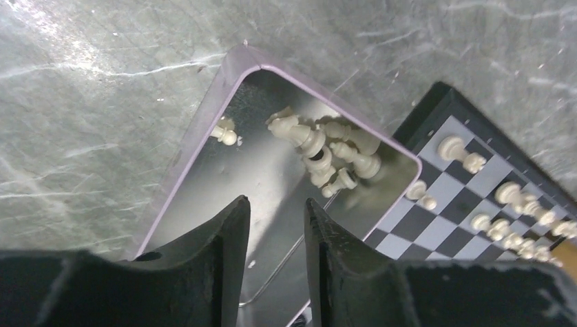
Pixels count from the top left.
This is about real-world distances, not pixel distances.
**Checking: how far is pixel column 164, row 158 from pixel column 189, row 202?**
3.3 cm.

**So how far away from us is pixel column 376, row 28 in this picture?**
17.0 cm.

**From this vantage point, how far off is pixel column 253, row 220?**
21.3 cm.

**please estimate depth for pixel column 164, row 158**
17.5 cm.

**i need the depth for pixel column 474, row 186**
23.8 cm.

